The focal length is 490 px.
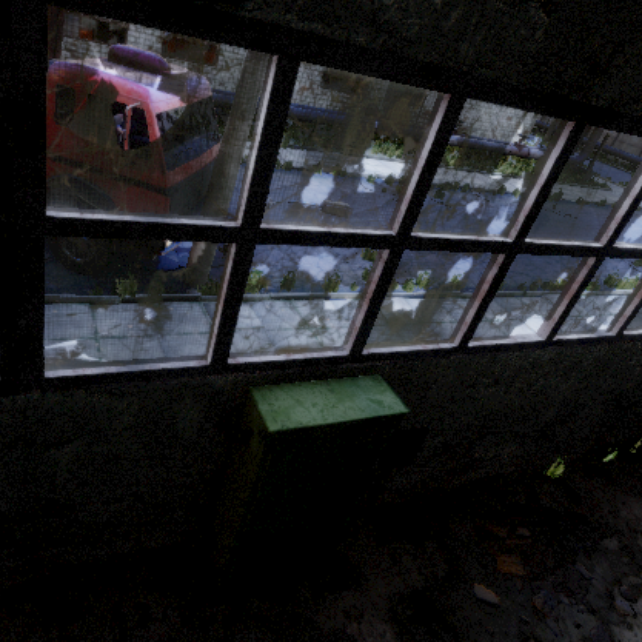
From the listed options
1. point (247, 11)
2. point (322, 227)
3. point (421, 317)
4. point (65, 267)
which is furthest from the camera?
point (421, 317)

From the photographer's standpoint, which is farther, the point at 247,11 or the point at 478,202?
the point at 478,202

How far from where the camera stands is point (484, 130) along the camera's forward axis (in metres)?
34.4

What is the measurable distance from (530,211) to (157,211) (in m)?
5.90

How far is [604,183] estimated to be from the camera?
3343 centimetres

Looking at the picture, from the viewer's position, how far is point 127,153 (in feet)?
24.8

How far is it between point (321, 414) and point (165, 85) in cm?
643

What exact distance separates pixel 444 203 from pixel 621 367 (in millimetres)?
14167

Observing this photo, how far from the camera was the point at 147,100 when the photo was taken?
7.14m

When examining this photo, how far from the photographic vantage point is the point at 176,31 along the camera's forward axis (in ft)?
7.61

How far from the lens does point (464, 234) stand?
4.30 m

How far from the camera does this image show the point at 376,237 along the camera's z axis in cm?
377

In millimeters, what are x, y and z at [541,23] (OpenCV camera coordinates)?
(1421, -1943, 3227)

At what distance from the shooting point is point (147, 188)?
7827 mm

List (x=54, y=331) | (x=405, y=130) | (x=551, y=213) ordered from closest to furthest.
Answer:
1. (x=54, y=331)
2. (x=551, y=213)
3. (x=405, y=130)

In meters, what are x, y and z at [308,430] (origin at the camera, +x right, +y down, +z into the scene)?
(-0.11, 0.85, 3.98)

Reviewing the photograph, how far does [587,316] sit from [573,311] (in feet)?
1.39

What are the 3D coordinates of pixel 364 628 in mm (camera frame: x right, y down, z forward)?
(409, 3126, 5364)

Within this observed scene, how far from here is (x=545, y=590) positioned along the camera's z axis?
252 inches

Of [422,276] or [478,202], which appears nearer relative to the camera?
[422,276]

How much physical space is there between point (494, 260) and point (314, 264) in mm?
7896

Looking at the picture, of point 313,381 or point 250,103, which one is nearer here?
point 313,381

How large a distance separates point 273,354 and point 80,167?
232 inches
